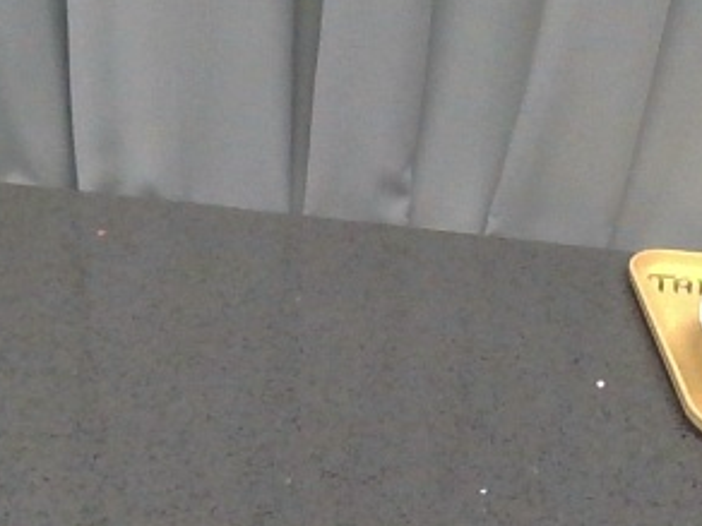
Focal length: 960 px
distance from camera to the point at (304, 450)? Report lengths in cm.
Roughly 50.2 centimetres.

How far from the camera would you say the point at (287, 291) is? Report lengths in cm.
Roughly 65.5 centimetres.

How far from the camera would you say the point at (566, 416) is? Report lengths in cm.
Roughly 55.2 centimetres.

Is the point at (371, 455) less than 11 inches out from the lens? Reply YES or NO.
NO.

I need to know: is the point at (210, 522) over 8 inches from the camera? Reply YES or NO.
YES.

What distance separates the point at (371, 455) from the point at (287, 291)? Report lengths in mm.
Roughly 181 millimetres.

